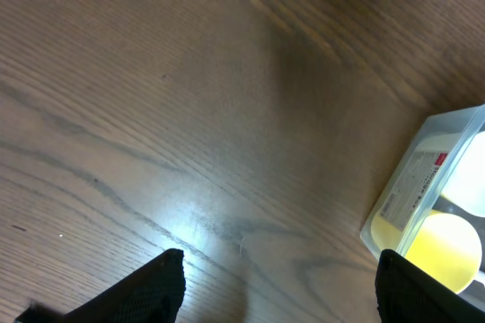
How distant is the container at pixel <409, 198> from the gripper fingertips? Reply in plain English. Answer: I'd put it at 0.207 meters.
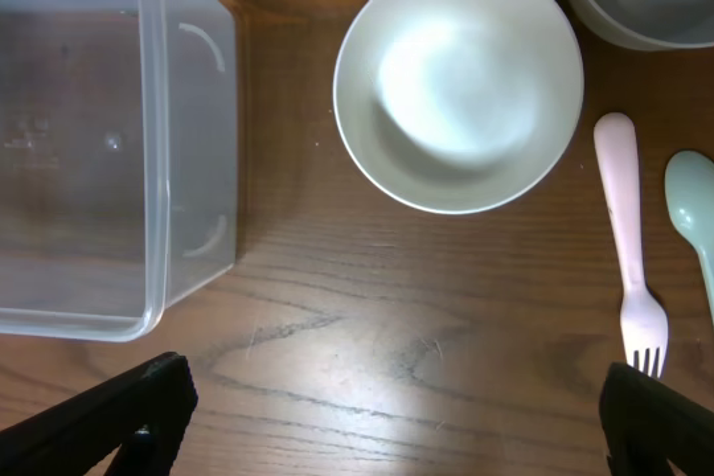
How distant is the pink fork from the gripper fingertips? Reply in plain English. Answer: I'd put it at 0.208 meters.
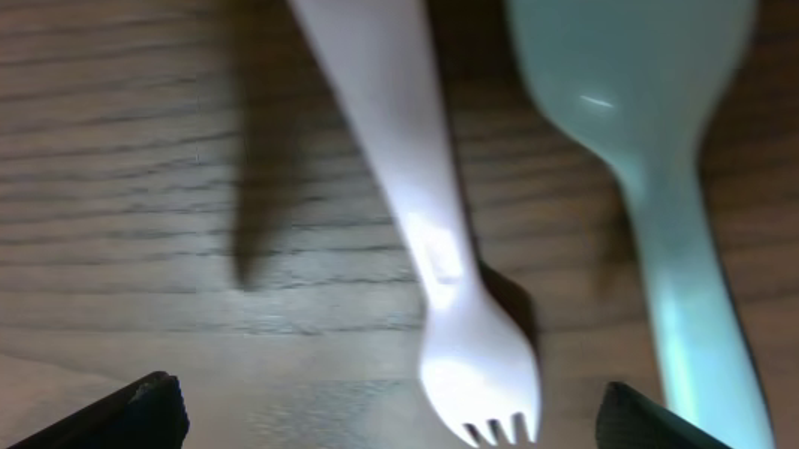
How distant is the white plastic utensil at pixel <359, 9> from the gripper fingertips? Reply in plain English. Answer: I'd put it at 0.075 meters.
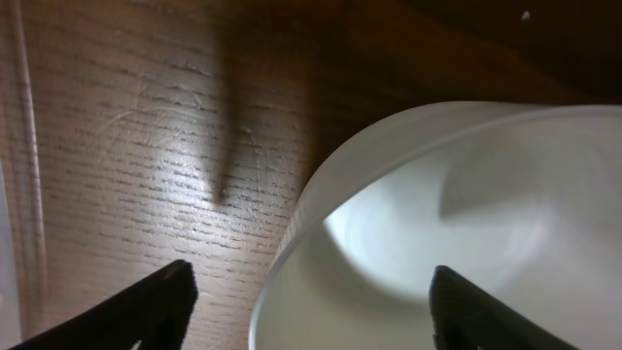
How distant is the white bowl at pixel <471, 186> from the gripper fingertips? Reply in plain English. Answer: I'd put it at 0.070 meters.
